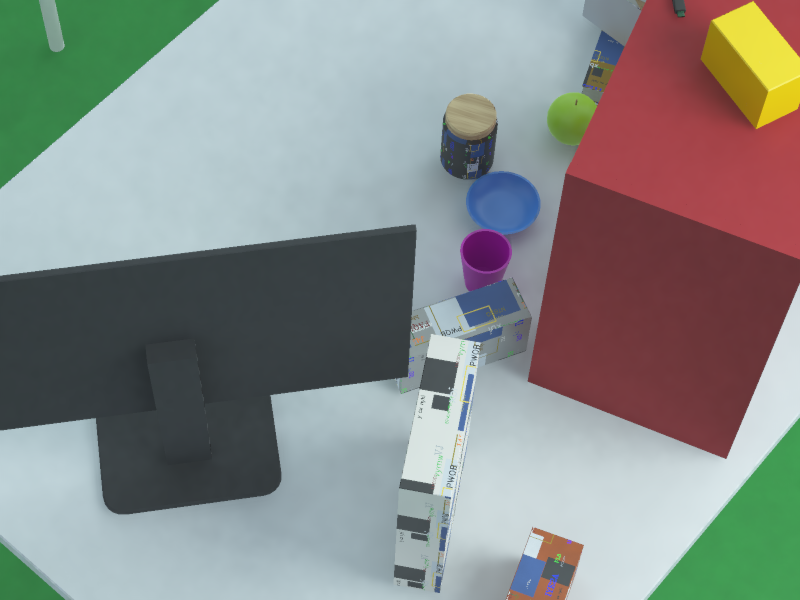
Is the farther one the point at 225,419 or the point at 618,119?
the point at 225,419

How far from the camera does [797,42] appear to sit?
2078 millimetres

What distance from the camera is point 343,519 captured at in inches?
90.86

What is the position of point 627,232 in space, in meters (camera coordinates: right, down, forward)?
(0.245, -0.073, 2.030)

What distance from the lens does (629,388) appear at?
7.586 ft

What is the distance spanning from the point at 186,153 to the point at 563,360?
61.3 centimetres

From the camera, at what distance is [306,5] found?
2.695m

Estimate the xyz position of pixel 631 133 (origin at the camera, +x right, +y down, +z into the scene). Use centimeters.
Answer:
(24.7, -17.8, 201.3)

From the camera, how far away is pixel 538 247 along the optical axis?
2.506 m

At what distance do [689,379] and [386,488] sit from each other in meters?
0.397

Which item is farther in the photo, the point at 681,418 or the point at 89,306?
the point at 681,418

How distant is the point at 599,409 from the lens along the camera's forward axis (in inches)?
94.06

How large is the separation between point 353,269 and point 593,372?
0.420 meters

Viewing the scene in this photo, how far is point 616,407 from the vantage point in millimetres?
2366

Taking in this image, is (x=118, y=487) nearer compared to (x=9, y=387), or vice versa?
(x=9, y=387)

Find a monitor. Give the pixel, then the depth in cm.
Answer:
[201, 354], 214.8 cm

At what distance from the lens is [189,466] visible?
232.7cm

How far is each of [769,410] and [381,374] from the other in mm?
511

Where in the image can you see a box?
[471, 320]
